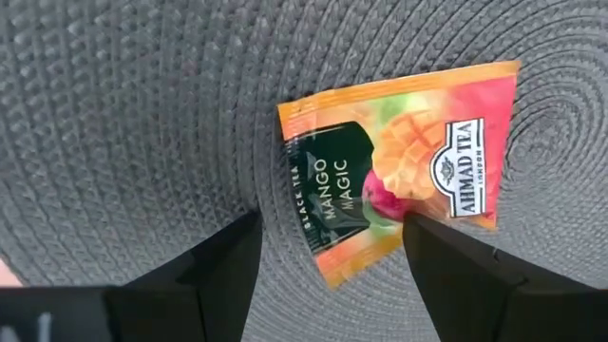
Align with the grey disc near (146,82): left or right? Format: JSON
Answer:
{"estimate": "left"}
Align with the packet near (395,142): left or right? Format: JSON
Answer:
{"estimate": "right"}
